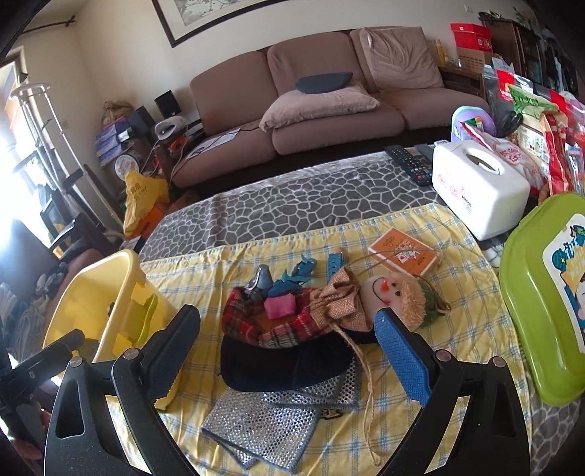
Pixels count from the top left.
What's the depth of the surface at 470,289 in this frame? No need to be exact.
21 centimetres.
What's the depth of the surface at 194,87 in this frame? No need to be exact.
128 centimetres.
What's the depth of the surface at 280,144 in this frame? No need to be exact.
97 centimetres.
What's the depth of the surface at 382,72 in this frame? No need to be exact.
102 centimetres.
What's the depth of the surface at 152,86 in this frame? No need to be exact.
131 centimetres.
